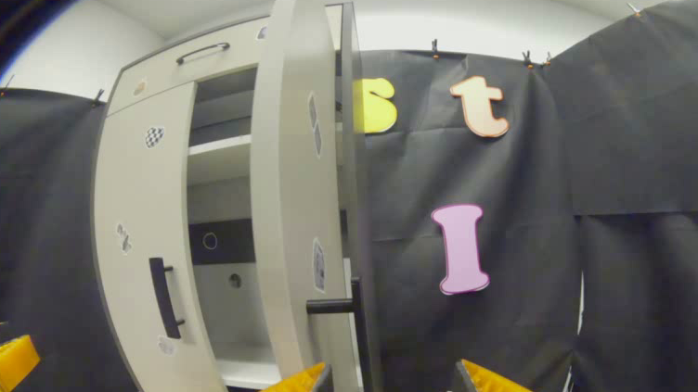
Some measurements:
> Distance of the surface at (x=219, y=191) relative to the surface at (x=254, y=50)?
449 millimetres
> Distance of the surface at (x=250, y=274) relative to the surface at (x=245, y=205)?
204 millimetres
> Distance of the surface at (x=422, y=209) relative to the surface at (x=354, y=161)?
575 millimetres
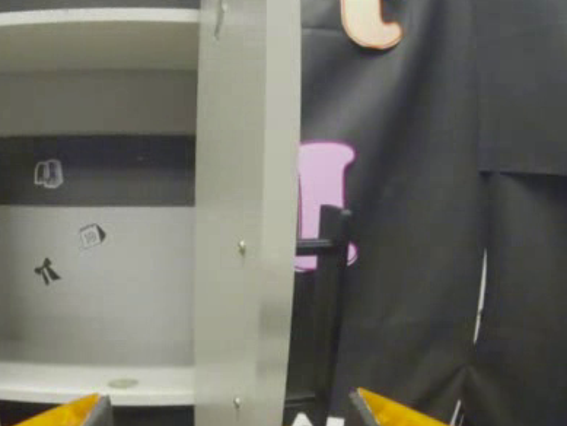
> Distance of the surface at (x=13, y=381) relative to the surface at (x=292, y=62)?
542 millimetres
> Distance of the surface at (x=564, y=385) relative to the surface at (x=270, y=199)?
1087 millimetres
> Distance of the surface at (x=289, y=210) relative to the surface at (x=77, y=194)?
603 millimetres
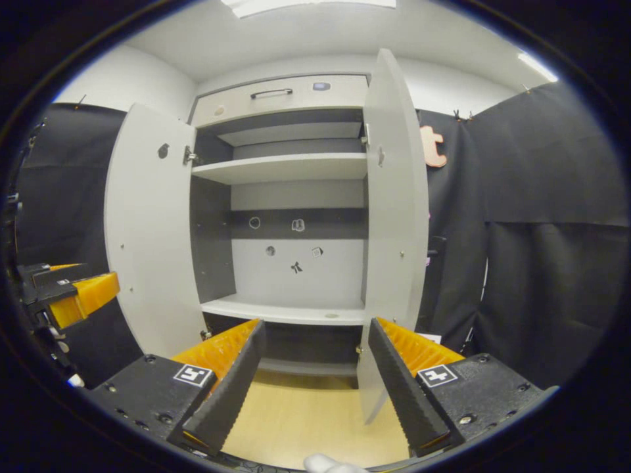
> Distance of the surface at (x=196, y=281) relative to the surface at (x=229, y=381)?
586 millimetres
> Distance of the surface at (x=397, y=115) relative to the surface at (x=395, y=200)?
128 millimetres
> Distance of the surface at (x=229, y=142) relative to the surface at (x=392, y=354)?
821 millimetres
